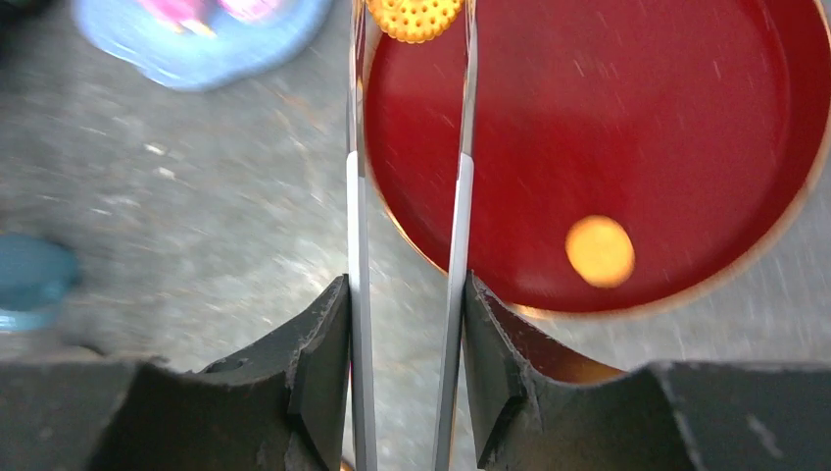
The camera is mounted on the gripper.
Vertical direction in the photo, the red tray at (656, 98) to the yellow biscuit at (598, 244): down.
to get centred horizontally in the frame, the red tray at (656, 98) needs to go left.
